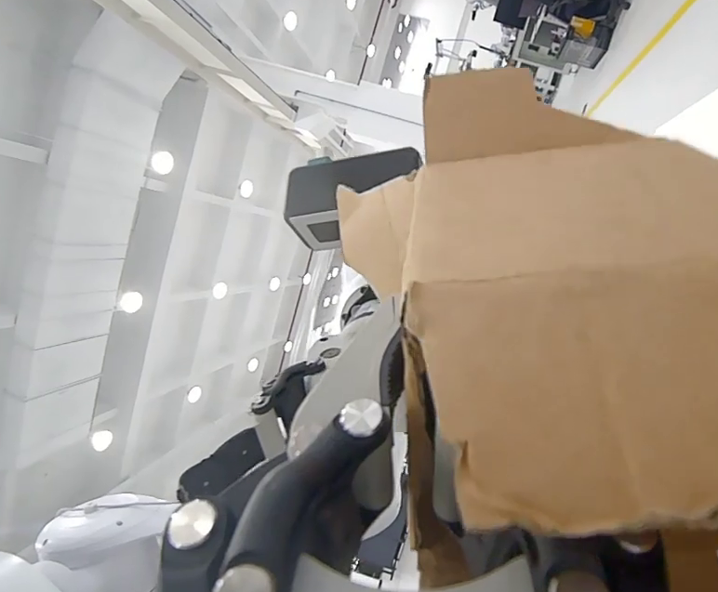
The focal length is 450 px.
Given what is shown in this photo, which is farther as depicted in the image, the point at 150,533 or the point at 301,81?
the point at 301,81

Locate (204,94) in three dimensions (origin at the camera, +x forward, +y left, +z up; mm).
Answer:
(4996, 1672, 2183)

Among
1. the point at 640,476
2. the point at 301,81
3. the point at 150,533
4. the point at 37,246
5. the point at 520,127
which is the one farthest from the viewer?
the point at 301,81

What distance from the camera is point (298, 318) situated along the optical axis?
701.8 cm

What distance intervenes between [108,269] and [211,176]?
4.936 feet

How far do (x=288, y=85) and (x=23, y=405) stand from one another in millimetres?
4180

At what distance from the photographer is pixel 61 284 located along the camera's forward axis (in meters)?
4.500

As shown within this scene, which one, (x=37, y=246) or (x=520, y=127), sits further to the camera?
(x=37, y=246)

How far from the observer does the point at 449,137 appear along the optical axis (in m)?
0.109

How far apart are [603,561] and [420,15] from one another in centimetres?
643.3

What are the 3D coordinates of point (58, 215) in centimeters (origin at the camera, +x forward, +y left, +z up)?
(428.8, 267.2, 72.8)

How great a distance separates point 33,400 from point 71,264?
136.1 cm

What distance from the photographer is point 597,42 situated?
293.3 cm

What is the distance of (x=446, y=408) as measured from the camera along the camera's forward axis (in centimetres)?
7.0

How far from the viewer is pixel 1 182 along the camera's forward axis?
13.551 feet

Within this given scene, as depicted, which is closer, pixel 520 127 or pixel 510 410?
pixel 510 410

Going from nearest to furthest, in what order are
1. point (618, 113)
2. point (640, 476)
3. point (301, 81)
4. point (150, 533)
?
point (640, 476) < point (150, 533) < point (618, 113) < point (301, 81)

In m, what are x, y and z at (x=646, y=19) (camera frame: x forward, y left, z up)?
(2.179, -1.597, 1.578)

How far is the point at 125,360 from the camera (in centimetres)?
538.0

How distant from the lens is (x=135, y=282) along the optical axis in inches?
207.26

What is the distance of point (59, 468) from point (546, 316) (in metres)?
6.093

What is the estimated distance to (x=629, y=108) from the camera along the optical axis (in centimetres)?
217.5

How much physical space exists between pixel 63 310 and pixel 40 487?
1864 millimetres
